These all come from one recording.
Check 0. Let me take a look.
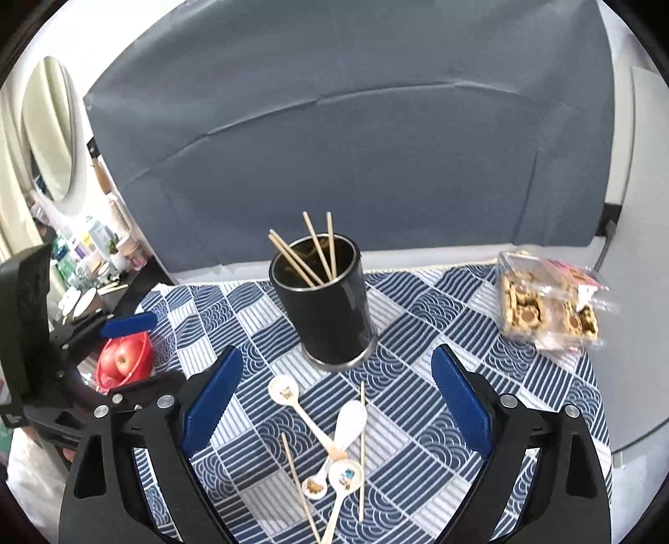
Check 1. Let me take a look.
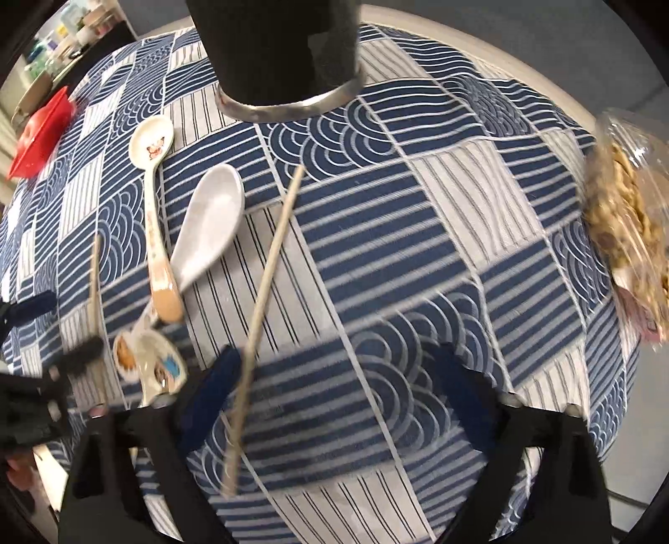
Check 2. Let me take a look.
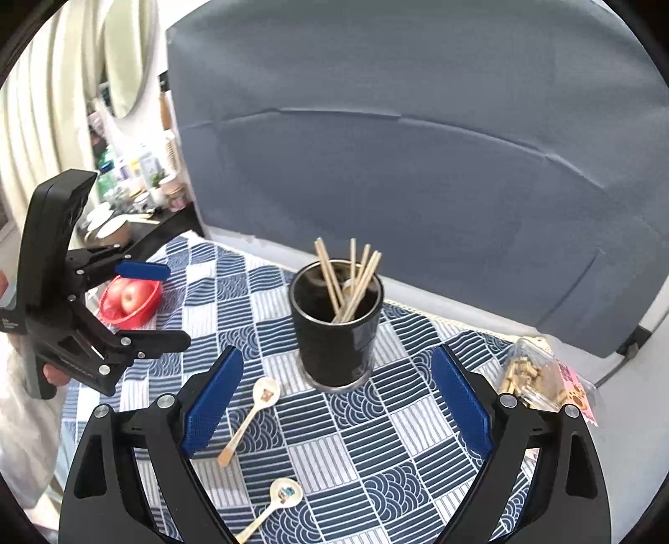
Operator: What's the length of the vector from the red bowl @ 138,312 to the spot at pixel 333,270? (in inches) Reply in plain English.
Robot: My estimate is 15.1 inches.
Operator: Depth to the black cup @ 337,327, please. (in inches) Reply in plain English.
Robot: About 9.6 inches from the camera.
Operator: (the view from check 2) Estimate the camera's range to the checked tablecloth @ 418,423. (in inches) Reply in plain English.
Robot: 12.0 inches or so.
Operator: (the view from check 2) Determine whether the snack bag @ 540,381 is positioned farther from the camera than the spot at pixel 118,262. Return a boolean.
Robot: True
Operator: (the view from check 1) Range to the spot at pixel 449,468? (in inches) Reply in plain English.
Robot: That's 4.0 inches.
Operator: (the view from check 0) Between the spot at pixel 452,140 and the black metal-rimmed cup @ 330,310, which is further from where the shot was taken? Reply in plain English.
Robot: It would be the spot at pixel 452,140.
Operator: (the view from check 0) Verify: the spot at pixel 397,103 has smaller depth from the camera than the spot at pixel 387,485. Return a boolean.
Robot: False
